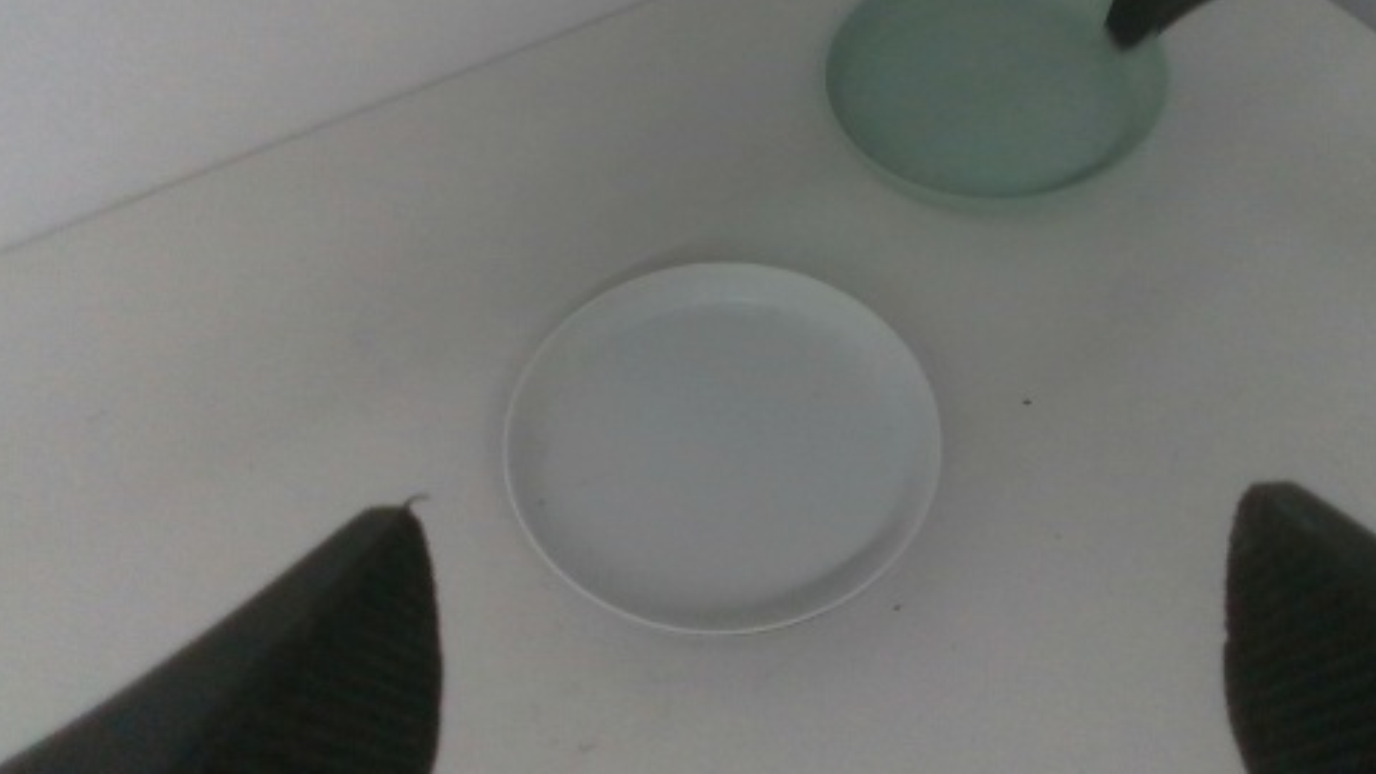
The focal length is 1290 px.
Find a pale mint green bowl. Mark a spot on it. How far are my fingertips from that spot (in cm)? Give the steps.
Where the fingertips would meet: pixel (843, 576), depth ≈ 11.9 cm
Pale mint green bowl: pixel (990, 96), depth ≈ 71.4 cm
Forward = object depth - fingertip depth = 71.4 - 11.9 = 59.5 cm
Right of the fingertips ≈ 10.0 cm
Down from the fingertips ≈ -12.1 cm
Distance = √(forward² + right² + down²) = √(59.5² + 10.0² + (-12.1)²) = 61.5 cm
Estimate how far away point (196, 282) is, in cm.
61.5
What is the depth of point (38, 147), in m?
0.60
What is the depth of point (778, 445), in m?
0.57
